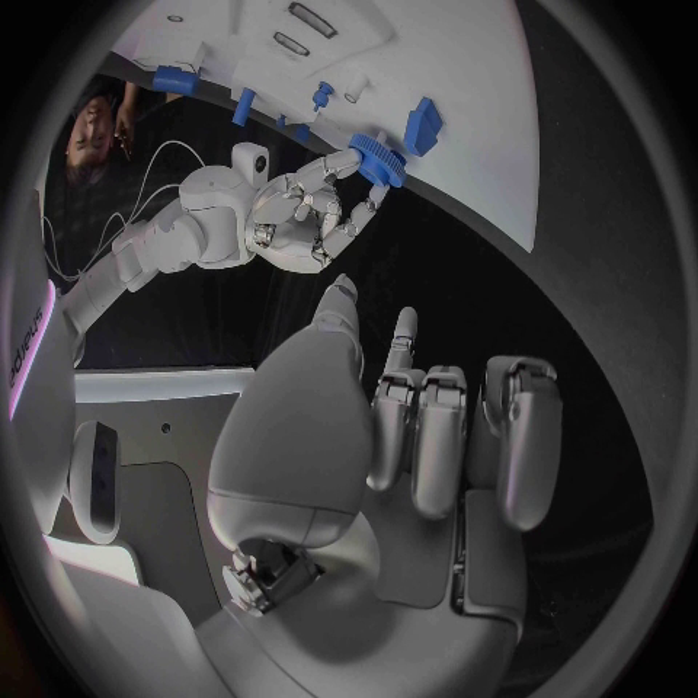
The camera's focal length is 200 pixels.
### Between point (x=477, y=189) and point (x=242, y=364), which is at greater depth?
point (x=242, y=364)

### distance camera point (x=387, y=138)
0.15 meters

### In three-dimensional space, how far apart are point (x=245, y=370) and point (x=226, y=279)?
0.73 meters

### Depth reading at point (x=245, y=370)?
1.69 meters

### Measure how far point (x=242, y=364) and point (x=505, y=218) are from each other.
2.00 meters

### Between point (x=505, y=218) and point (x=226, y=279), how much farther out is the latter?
1.11 meters

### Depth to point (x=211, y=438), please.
1.39 meters

